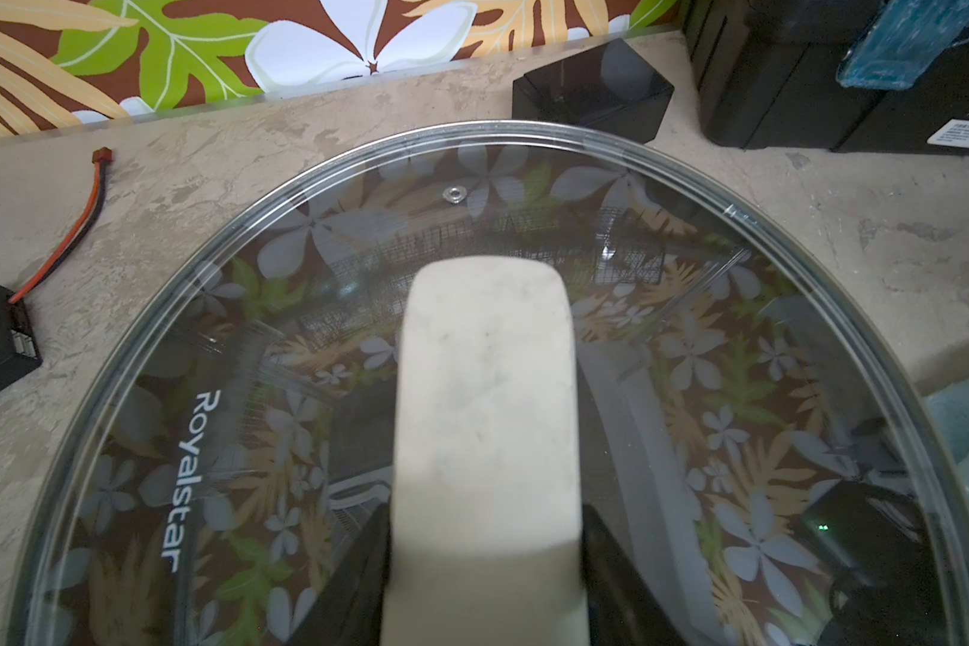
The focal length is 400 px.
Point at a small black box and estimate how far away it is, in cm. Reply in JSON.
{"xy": [599, 89], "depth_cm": 29.7}
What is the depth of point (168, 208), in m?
0.324
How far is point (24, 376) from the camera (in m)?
0.261
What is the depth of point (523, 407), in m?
0.087
